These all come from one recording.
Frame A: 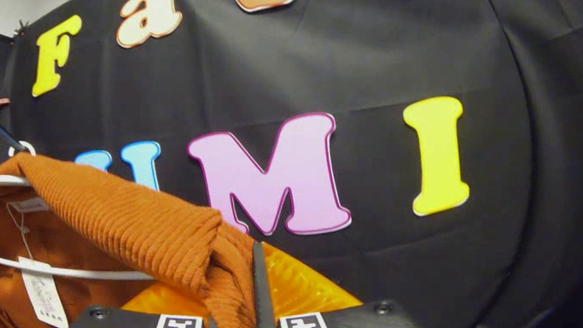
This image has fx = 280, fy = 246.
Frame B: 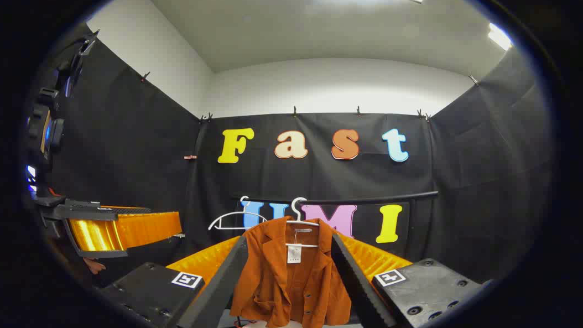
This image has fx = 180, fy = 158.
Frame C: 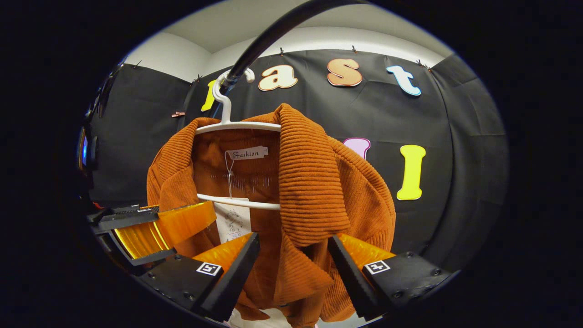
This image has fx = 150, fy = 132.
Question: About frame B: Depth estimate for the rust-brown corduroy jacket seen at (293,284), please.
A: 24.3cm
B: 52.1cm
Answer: B

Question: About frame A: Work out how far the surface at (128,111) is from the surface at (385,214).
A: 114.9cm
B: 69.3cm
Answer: B

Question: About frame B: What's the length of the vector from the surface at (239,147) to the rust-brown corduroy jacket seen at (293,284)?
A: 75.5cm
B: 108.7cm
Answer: B

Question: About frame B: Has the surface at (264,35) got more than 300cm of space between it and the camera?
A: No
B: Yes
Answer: A

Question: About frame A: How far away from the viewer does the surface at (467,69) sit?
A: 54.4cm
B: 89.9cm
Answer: A

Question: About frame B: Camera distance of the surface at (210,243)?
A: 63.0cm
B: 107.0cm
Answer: B

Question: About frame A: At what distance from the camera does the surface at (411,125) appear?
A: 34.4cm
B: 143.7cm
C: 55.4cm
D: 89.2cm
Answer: C

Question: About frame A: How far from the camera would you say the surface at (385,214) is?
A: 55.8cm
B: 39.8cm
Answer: A

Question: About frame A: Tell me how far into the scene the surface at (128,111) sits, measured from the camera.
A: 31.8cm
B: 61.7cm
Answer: B

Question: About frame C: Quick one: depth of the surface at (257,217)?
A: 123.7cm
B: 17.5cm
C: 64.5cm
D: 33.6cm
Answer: B

